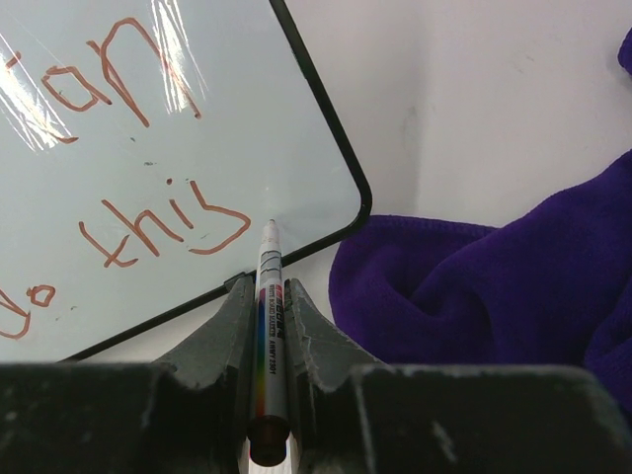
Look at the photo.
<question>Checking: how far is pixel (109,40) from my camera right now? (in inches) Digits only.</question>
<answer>7</answer>
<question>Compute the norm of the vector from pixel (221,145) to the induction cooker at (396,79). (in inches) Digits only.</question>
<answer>Not in frame</answer>
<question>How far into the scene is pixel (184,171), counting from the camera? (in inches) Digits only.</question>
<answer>8</answer>
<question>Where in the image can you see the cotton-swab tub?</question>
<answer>No cotton-swab tub in this image</answer>
